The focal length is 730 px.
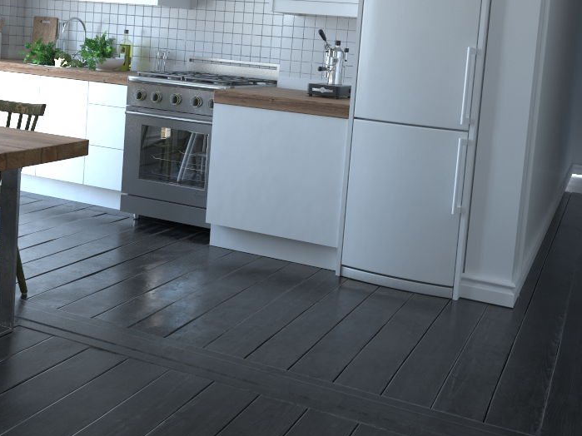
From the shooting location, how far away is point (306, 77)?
14.6ft

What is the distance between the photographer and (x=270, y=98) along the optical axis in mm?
3796

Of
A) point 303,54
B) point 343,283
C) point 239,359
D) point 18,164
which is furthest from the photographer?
point 303,54

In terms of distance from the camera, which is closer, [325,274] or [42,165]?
[325,274]

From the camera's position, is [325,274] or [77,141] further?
[325,274]

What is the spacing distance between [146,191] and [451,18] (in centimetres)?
212

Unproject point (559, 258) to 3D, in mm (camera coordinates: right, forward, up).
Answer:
(1625, 4465, -241)

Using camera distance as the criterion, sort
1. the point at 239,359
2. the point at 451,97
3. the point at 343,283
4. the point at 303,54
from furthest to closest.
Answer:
the point at 303,54, the point at 343,283, the point at 451,97, the point at 239,359

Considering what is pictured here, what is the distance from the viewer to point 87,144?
2906mm

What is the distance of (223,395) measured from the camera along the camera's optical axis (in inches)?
99.1

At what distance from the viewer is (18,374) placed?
2566mm

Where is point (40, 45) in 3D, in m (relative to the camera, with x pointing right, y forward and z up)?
(-1.69, 4.88, 1.16)

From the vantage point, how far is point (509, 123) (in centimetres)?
339

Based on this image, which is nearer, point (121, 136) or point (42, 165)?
point (121, 136)

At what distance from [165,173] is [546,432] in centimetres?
266

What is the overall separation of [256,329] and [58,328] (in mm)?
764

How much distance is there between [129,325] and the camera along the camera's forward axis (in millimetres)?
3017

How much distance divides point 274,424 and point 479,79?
6.06 feet

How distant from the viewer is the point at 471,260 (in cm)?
359

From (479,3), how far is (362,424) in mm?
1949

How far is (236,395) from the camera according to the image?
8.27 ft

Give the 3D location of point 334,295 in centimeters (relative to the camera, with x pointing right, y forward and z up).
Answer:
(20, 352, -36)

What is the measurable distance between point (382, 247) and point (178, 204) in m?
1.34
